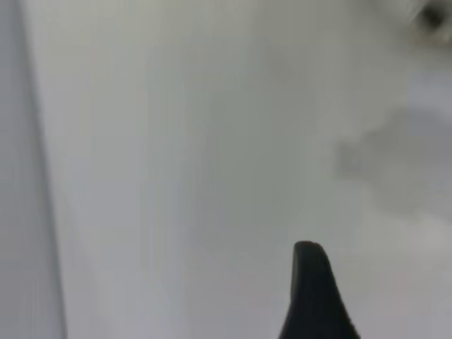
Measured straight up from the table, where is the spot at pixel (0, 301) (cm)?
Approx. 2.7cm
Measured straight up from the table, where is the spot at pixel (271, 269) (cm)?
Approx. 0.0cm
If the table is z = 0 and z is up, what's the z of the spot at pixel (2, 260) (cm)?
Approx. 2.1cm
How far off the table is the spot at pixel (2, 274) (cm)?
Approx. 2.3cm
